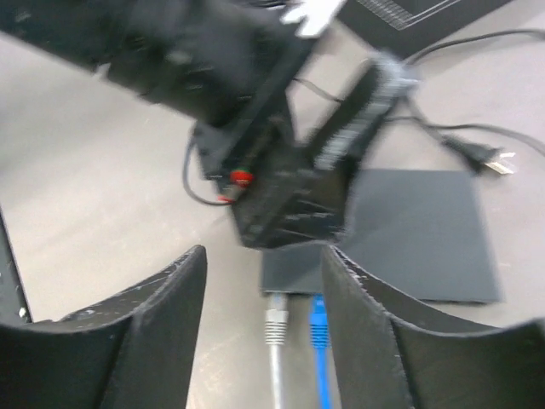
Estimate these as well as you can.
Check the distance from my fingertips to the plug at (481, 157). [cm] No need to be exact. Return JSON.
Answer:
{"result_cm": 22}
